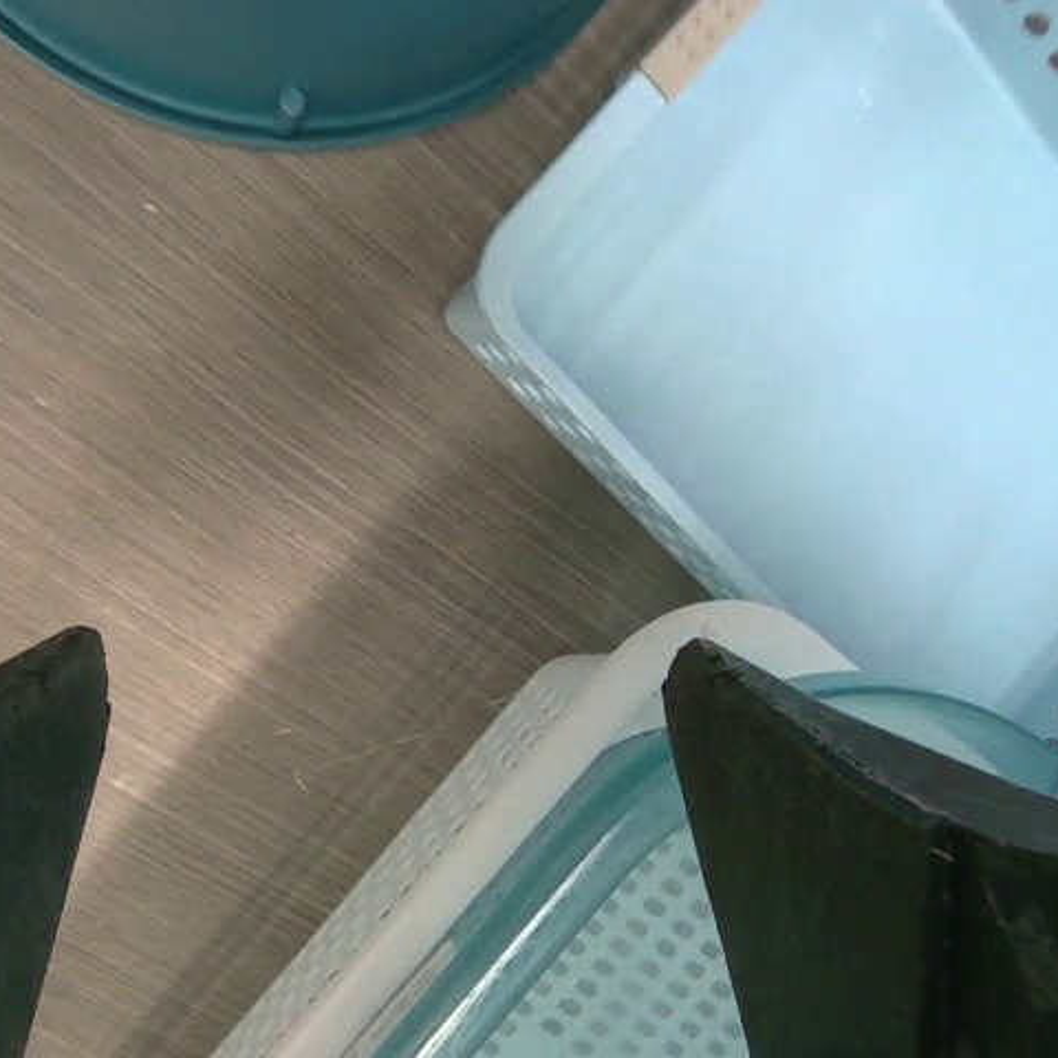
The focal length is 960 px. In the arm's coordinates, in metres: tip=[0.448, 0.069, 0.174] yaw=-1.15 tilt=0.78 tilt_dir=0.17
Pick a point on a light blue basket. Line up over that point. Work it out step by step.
Light blue basket: pixel (904, 298)
Spot straight below the gripper: (273, 538)
Gap right in the picture ≈ 0.216 m
Gap up in the picture ≈ 0.078 m
Picture right, in the arm's axes = (cos(yaw), sin(yaw)) = (cos(-1.15), sin(-1.15)) = (0.408, -0.913)
Picture up, in the arm's axes = (-sin(yaw), cos(yaw)) = (0.913, 0.408)
Move = gap right · picture right + gap up · picture up = 0.216 · (0.408, -0.913) + 0.078 · (0.913, 0.408) = (0.159, -0.165) m
Goal = tip + move = (0.448, 0.069) + (0.159, -0.165) = (0.607, -0.096) m
Distance to move = √(0.159² + (-0.165)²) = 0.229 m
Lined up before moving (within 0.02 m)? 0.229 ≥ 0.02, so no
